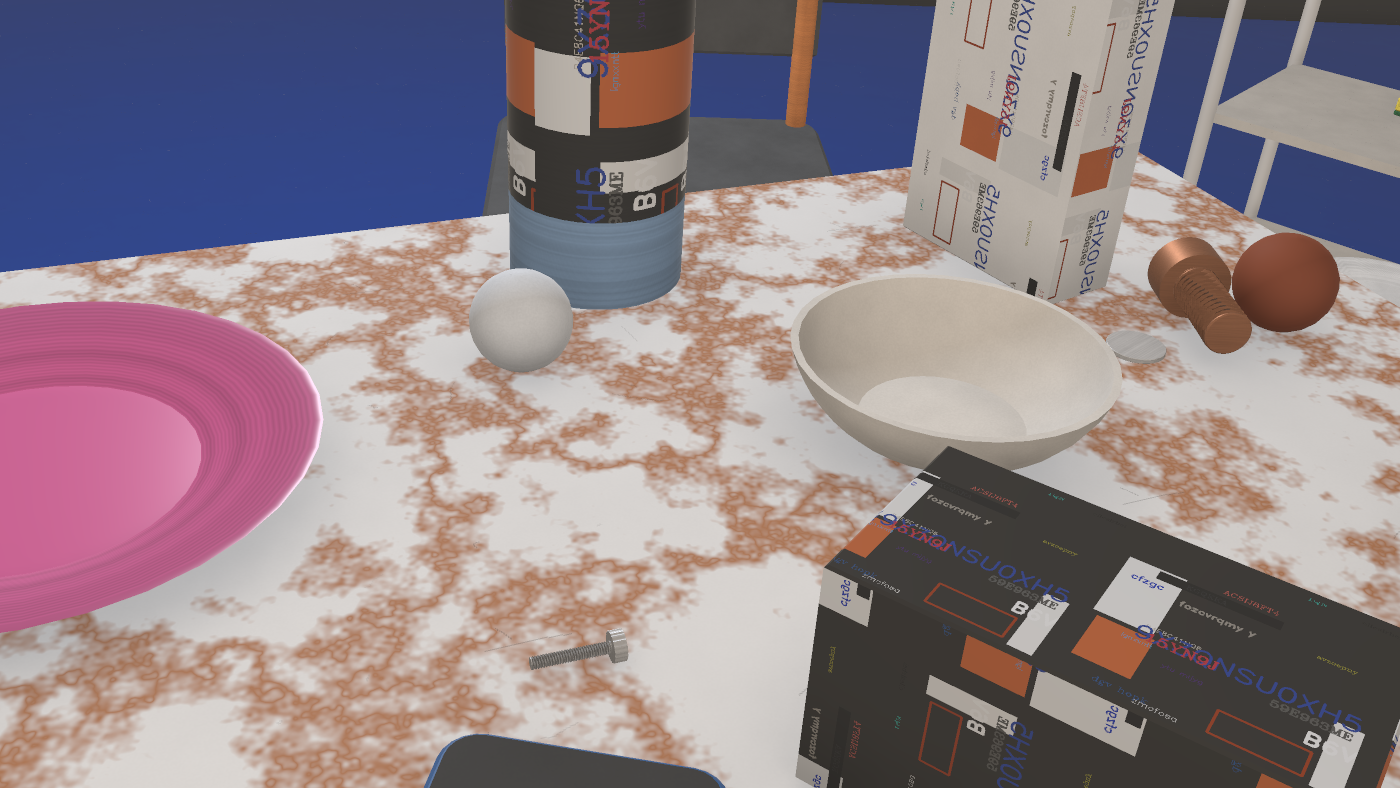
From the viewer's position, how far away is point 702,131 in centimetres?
186.7

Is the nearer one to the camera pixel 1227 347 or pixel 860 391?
pixel 860 391

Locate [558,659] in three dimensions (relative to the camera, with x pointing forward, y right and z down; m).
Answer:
(0.392, -0.041, 0.076)

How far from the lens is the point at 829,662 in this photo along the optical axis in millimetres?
340

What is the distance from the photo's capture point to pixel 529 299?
510 millimetres

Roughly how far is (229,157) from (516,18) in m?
2.501

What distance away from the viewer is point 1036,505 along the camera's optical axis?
35.3cm

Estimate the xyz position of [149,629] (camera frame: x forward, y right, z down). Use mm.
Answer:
(401, -161, 69)

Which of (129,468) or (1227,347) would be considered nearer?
(129,468)

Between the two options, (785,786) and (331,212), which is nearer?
(785,786)

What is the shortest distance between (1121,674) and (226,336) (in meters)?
0.354

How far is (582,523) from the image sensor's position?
45.5 centimetres

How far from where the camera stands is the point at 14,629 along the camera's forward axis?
1.227 ft

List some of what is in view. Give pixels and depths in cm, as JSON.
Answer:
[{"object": "bolt", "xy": [608, 647], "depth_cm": 39.7}, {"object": "coin", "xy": [1136, 347], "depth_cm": 57.5}]

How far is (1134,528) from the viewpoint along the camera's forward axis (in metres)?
0.347

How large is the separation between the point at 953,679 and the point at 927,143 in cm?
37.1

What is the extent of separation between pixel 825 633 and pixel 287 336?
0.298 meters

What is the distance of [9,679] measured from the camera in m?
0.381
